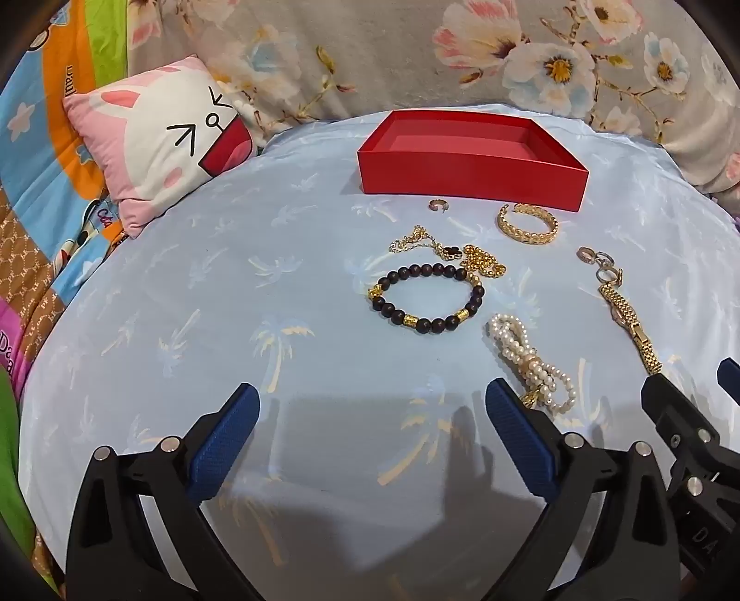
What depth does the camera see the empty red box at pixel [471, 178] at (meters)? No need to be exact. around 0.25 meters
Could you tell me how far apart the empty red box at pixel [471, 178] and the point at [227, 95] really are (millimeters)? around 596 millimeters
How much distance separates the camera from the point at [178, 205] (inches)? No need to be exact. around 16 inches
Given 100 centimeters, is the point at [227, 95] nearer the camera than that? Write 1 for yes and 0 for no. 1
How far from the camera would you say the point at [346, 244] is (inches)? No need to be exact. around 9 inches
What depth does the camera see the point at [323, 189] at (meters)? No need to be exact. around 0.32 meters
